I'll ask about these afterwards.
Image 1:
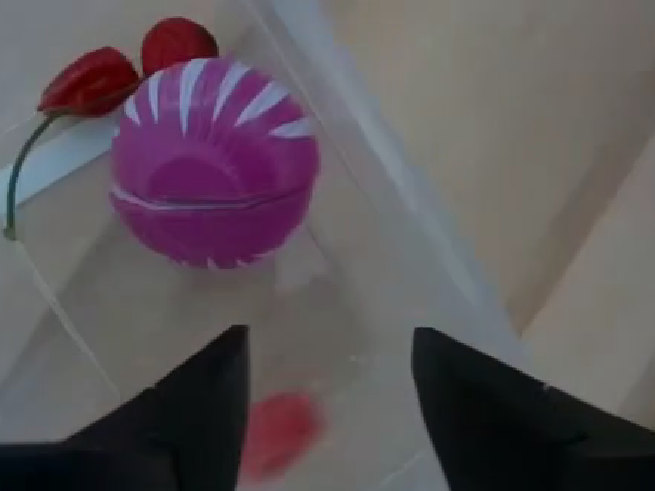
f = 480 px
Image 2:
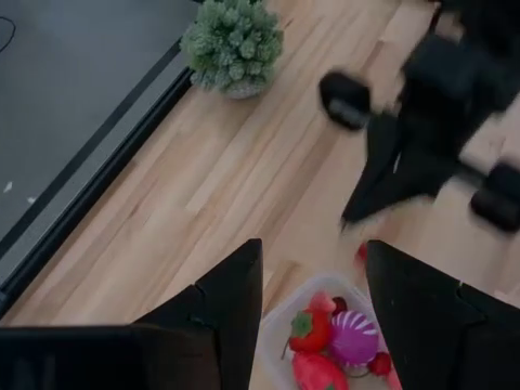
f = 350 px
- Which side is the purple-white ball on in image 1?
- left
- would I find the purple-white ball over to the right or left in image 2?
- right
